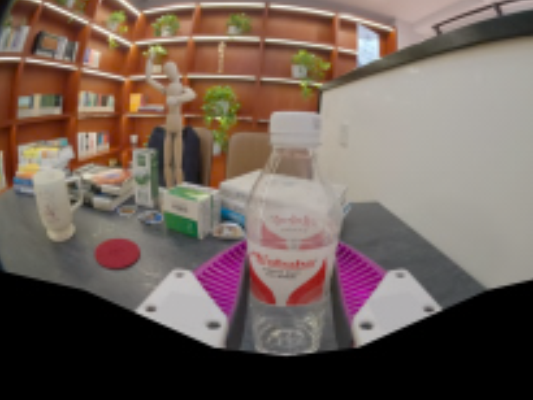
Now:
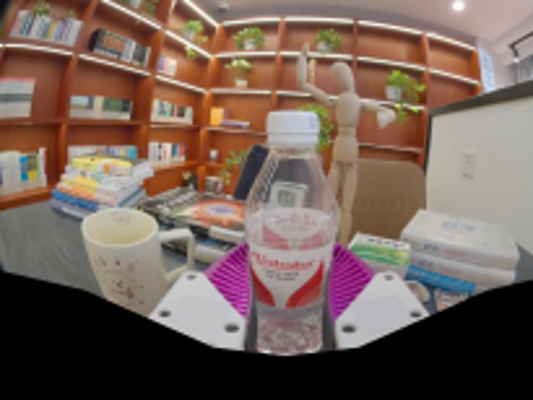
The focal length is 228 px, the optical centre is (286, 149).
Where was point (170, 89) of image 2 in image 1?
[94, 80]
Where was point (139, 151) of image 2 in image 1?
[69, 143]
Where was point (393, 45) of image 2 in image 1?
[304, 27]
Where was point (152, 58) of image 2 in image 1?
[79, 52]
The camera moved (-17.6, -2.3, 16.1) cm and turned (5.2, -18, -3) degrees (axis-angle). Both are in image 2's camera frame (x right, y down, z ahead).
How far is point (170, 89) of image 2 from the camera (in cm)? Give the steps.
In image 1: (94, 80)
Lens distortion: too large to triangulate
Estimated depth: about 203.9 cm
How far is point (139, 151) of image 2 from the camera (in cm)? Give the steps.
In image 1: (69, 143)
Lens distortion: too large to triangulate
Estimated depth: about 162.3 cm
